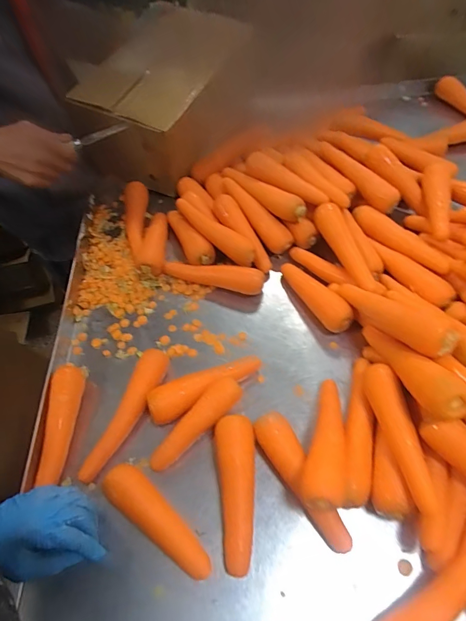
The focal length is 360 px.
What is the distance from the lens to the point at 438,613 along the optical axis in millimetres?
367

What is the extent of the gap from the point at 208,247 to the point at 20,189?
0.41m

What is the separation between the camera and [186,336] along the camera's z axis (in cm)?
60.9

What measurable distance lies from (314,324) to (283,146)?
1.324 ft

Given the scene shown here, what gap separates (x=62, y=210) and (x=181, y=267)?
0.32 meters

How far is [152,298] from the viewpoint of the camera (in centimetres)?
65.5

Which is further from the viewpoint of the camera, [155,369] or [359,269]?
[359,269]

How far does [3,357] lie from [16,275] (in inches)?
16.07

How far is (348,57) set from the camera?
101.7 centimetres

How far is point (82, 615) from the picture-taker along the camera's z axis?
1.331 ft

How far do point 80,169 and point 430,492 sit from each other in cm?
81.3

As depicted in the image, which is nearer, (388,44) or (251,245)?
(251,245)

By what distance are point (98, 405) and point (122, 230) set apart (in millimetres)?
376

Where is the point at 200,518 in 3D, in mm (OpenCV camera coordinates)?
(-40, 258, 451)

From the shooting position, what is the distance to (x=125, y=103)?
709 millimetres

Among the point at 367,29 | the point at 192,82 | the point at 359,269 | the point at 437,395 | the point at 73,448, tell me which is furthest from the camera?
the point at 367,29

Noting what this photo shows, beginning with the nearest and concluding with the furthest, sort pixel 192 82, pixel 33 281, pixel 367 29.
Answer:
1. pixel 192 82
2. pixel 367 29
3. pixel 33 281

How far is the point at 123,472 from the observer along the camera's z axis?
0.45m

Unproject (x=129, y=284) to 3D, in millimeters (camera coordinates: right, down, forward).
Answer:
(-190, -48, 671)

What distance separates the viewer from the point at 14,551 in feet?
1.22

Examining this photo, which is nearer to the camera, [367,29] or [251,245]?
[251,245]

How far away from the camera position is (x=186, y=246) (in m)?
0.66

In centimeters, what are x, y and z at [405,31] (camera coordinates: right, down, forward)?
(46.8, -75.3, 98.5)
